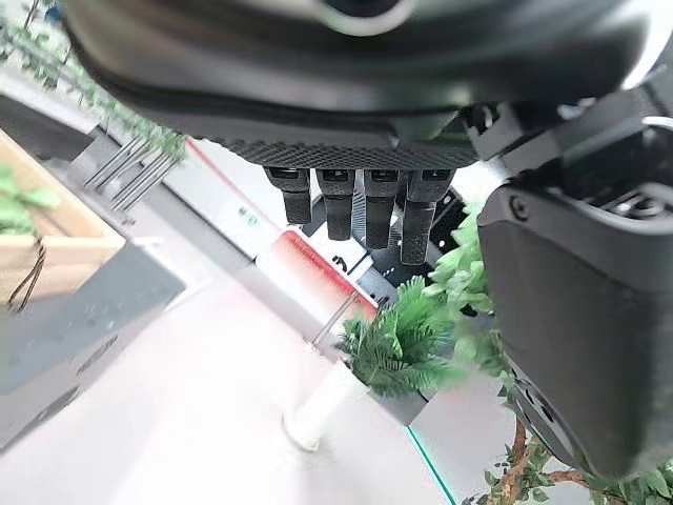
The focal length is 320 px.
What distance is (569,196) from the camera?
5.7cm

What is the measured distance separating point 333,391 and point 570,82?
4.913 feet

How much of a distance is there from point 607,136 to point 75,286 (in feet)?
2.529

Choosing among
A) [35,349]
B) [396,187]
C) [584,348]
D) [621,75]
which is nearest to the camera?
[621,75]

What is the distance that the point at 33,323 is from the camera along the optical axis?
46.5cm

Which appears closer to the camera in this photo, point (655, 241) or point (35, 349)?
point (655, 241)

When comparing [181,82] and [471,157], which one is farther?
[471,157]

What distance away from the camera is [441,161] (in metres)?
0.077

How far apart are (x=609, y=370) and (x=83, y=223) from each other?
773 mm

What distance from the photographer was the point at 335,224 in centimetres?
16.8

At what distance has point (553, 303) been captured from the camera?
69 mm

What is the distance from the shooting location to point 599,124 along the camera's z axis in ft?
0.165

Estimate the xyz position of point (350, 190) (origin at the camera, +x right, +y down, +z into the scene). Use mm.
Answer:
(0, -33, 148)

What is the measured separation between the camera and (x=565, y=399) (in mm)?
79

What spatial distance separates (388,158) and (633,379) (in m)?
0.070

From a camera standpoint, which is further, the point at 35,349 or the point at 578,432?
the point at 35,349

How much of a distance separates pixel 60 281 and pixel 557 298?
2.347 feet

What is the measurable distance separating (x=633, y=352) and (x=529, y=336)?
22 millimetres

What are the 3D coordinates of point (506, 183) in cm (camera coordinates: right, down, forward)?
(3.3, -1.7, 6.8)

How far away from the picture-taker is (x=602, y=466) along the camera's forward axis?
0.083 meters

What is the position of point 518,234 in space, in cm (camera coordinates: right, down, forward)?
(3.6, -0.6, 6.9)

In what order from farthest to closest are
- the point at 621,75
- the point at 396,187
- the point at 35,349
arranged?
the point at 35,349 > the point at 396,187 > the point at 621,75

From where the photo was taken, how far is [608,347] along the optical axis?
0.063m
